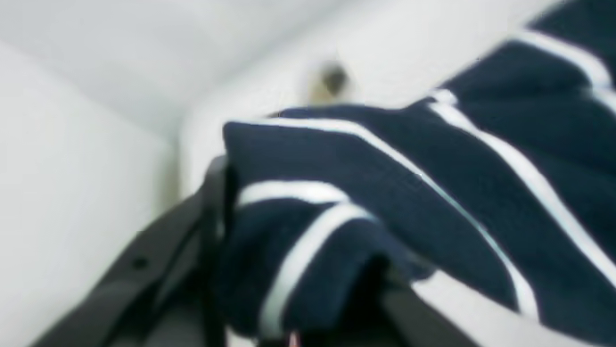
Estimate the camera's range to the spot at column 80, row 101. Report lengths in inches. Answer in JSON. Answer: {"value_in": 28.2}
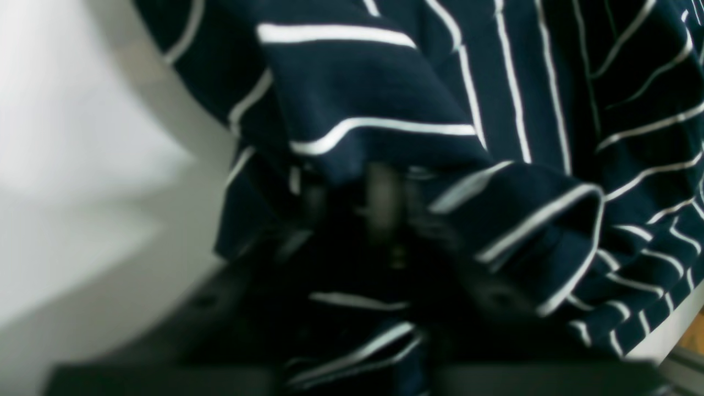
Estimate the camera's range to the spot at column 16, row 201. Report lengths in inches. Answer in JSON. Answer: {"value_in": 4.5}
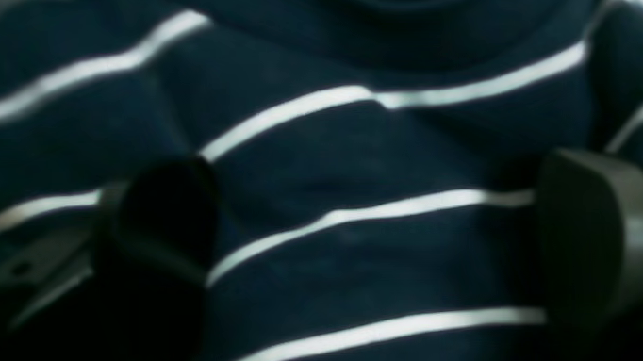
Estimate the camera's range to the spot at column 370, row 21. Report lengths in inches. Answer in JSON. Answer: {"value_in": 4.5}
